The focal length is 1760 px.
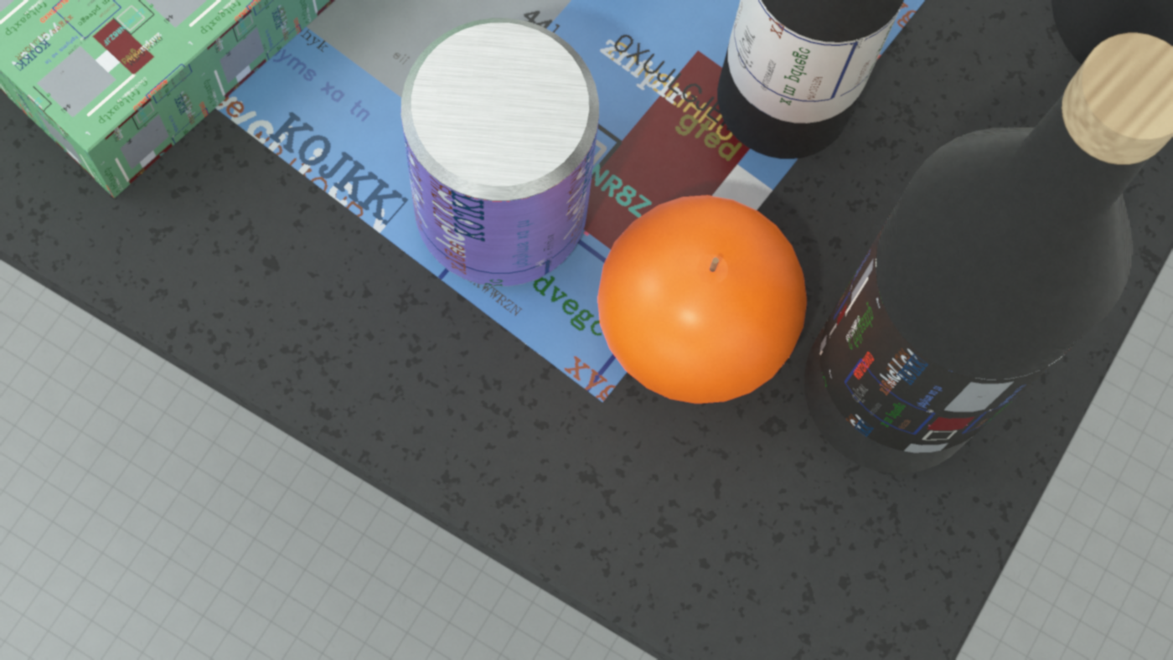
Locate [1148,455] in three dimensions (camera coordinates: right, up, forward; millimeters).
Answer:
(520, -116, 1629)

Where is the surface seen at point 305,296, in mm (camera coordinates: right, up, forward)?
(-119, 14, 743)

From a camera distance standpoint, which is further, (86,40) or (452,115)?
(86,40)

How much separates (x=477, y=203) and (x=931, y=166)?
17.5 centimetres

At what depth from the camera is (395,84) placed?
0.772 m

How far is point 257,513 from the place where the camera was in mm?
1577

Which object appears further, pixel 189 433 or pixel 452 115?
pixel 189 433

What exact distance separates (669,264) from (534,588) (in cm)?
93.3

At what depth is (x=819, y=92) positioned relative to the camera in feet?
2.307

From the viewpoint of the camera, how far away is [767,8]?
0.663 metres

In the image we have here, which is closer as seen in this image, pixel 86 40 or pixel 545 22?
pixel 86 40

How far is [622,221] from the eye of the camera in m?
0.759

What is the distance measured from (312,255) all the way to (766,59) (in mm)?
209

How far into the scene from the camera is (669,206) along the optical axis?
2.279 feet

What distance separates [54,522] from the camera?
1566 millimetres

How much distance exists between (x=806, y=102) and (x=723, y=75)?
0.055 metres

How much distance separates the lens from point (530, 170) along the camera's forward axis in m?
0.646

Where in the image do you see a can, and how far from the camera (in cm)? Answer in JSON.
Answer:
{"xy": [500, 149], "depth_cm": 64.7}
